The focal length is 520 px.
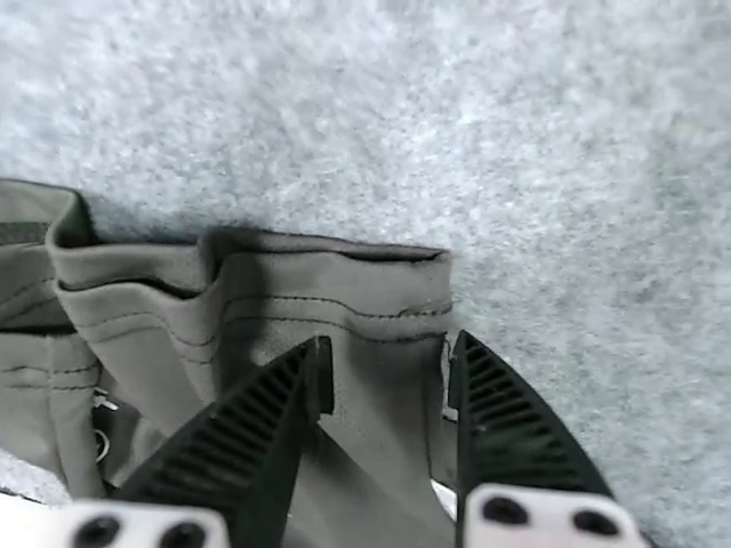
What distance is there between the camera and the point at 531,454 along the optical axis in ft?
0.29

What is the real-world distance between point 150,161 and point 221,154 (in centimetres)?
1.8

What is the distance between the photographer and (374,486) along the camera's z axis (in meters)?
0.18

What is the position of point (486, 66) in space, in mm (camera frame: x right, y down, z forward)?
(27, -40, 104)

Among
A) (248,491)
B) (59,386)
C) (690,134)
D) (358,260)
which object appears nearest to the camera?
(248,491)

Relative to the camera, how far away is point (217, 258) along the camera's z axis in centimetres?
13.2

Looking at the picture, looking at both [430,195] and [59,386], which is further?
[59,386]

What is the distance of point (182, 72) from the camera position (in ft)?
0.37

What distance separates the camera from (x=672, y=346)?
14.1 cm

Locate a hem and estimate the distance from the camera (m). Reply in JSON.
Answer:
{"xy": [344, 309], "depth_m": 0.139}

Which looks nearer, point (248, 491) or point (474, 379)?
point (248, 491)

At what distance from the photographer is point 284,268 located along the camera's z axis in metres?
0.13

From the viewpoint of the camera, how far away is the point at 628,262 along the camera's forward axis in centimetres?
12.7

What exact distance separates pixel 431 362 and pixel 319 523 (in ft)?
0.26

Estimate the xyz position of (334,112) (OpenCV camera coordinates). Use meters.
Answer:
(-0.004, -0.034, 0.113)

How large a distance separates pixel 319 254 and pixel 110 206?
56 mm

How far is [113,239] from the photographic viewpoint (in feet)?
0.46

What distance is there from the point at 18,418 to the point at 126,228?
8.3cm
